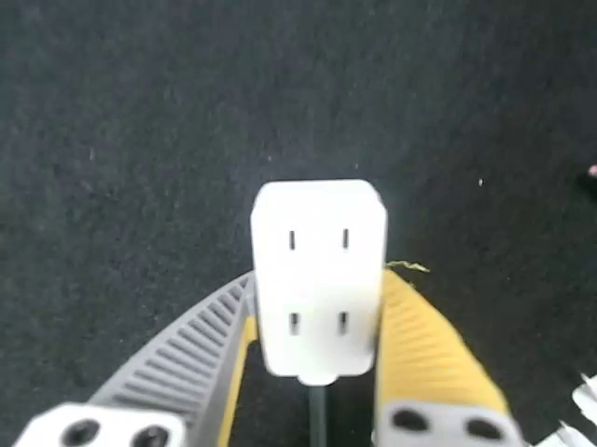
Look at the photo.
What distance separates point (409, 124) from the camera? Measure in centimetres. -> about 10.0 cm
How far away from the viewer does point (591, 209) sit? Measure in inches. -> about 4.4 in
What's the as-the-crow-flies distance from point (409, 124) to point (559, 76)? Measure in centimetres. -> about 3.7 cm
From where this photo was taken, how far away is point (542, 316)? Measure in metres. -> about 0.120 m
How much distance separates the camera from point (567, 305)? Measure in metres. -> about 0.119 m
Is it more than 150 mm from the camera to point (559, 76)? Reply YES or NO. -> NO
